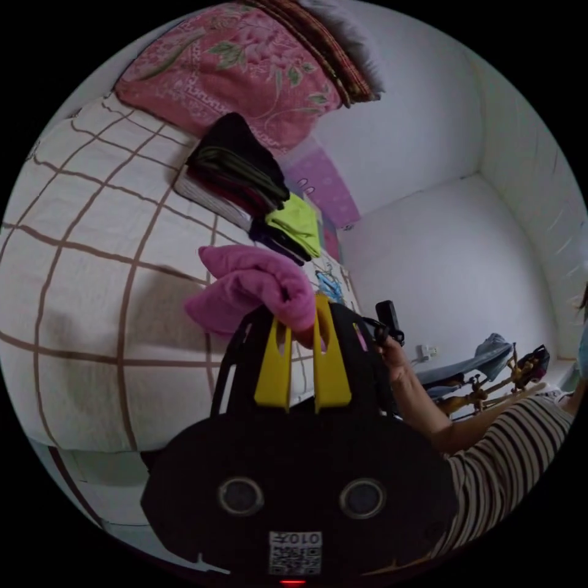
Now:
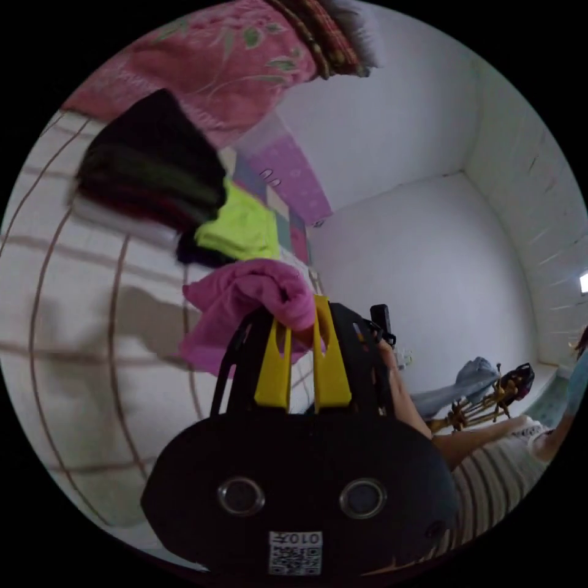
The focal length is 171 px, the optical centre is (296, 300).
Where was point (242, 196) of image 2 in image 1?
[293, 196]
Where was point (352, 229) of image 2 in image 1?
[379, 231]
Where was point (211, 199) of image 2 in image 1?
[281, 194]
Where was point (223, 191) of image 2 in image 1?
[286, 190]
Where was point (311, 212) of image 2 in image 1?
[341, 217]
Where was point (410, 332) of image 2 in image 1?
[434, 324]
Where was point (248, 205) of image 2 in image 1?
[298, 204]
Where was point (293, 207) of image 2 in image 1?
[325, 212]
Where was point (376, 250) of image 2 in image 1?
[401, 249]
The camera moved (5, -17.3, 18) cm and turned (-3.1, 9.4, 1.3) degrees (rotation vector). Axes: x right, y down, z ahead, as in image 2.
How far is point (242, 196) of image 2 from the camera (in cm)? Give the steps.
In image 1: (293, 196)
Lens distortion: too large to triangulate
Depth ≈ 54.0 cm
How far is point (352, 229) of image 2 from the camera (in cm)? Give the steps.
In image 1: (379, 231)
Lens distortion: too large to triangulate
Depth ≈ 181.6 cm
